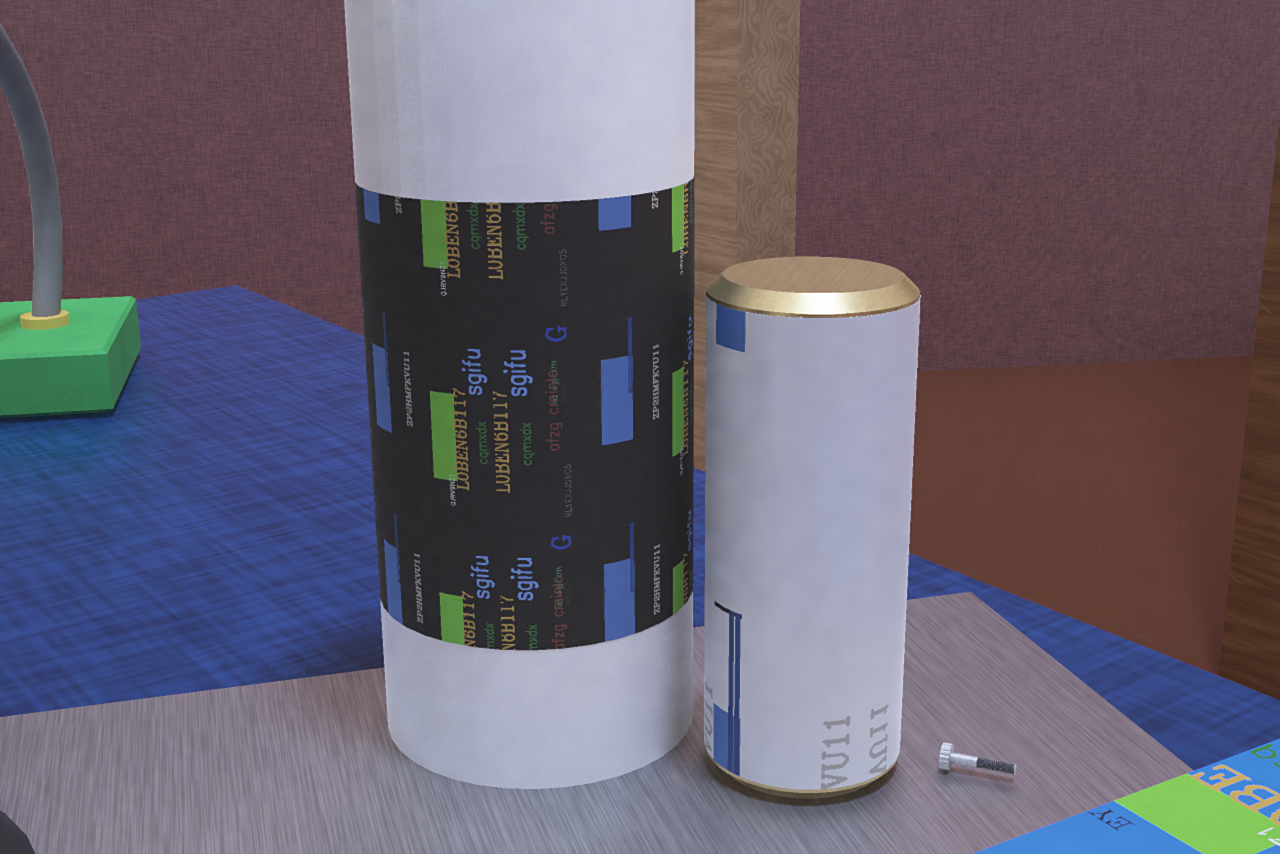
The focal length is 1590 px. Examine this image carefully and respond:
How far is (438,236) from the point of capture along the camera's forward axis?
37.9 cm

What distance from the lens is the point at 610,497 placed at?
40.1cm

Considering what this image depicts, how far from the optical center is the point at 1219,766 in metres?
0.363

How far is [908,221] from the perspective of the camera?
3.054 meters

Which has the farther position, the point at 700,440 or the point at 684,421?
the point at 700,440

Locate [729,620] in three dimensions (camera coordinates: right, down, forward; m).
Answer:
(0.023, 0.049, 0.405)

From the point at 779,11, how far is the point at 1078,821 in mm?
1545

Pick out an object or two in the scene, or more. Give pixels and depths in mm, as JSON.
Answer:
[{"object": "bolt", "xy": [971, 761], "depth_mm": 423}]

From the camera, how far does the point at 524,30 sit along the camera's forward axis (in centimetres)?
36.2

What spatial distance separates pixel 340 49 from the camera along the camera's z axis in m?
2.812

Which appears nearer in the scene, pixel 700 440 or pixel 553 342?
pixel 553 342

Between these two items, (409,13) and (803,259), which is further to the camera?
(803,259)

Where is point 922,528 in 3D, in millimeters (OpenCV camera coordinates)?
(412, 148, 2315)

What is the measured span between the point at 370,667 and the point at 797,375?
19.1 cm

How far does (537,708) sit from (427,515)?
0.058 meters

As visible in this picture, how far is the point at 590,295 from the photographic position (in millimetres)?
383

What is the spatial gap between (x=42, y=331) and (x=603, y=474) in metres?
0.481

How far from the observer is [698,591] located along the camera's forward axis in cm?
55.0
